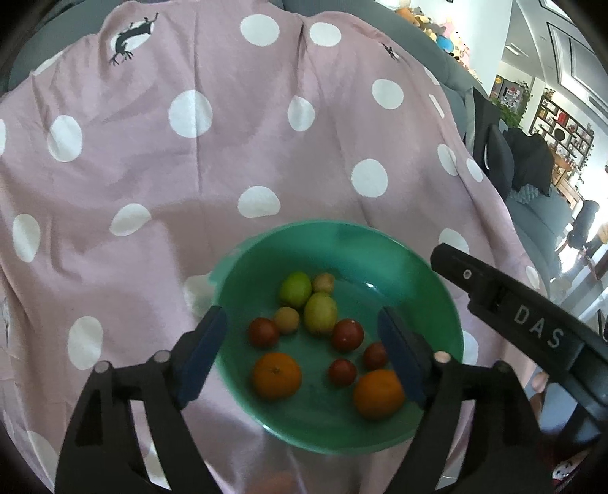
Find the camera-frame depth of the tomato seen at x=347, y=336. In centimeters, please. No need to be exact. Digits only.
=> 20
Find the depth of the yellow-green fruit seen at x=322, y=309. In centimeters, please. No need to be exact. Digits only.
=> 21
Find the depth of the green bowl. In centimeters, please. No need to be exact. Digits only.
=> 25
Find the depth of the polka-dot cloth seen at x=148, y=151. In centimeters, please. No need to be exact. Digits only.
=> 25
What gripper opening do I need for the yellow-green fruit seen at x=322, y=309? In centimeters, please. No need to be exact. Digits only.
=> 3
